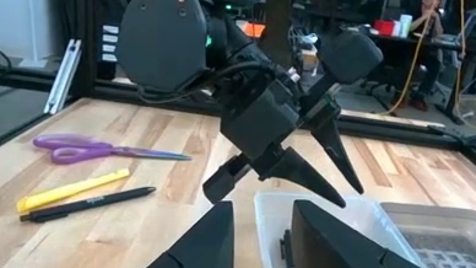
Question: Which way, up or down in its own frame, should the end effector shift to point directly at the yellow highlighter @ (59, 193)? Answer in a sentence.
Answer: It's down in the gripper's frame.

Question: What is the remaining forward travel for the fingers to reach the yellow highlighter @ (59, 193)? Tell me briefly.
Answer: 28.9cm in the pointing direction.

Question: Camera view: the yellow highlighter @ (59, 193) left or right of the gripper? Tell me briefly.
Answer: Going by the photo, left.

